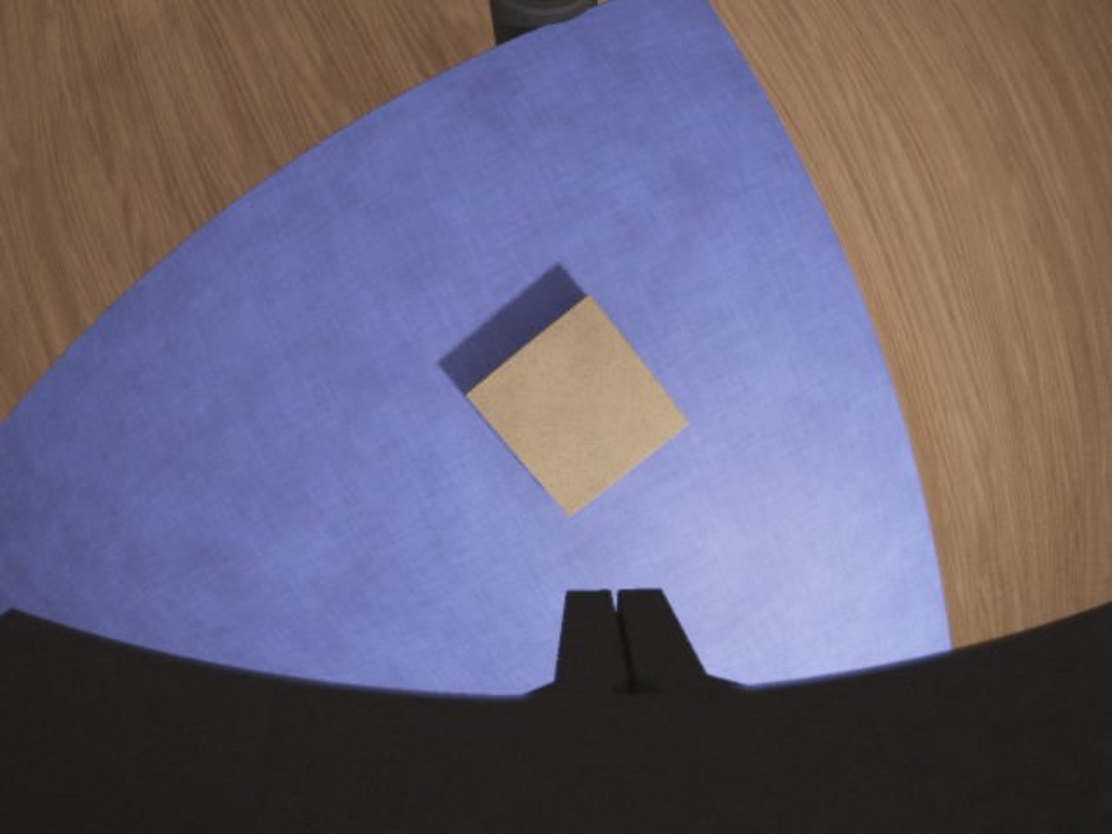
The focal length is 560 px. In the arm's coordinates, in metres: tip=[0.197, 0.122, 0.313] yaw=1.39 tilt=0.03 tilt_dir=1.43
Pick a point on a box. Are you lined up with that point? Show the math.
Box: at (577, 405)
Where the gripper would land: (556, 386)
Gap right in the image ≈ 0.015 m
Gap up in the image ≈ -0.014 m
Image right, in the arm's axes = (cos(yaw), sin(yaw)) = (cos(1.39), sin(1.39)) = (0.180, 0.984)
Image up, in the arm's axes = (-sin(yaw), cos(yaw)) = (-0.984, 0.180)
Move = gap right * image right + gap up * image up = 0.015 * (0.180, 0.984) + (-0.014) * (-0.984, 0.180) = (0.016, 0.012) m
Goal = tip + move = (0.197, 0.122) + (0.016, 0.012) = (0.213, 0.134) m
Distance to move = sqrt(0.016^2 + 0.012^2) = 0.02000 m
Lined up (within 0.02 m)? 0.02000 >= 0.02, so no
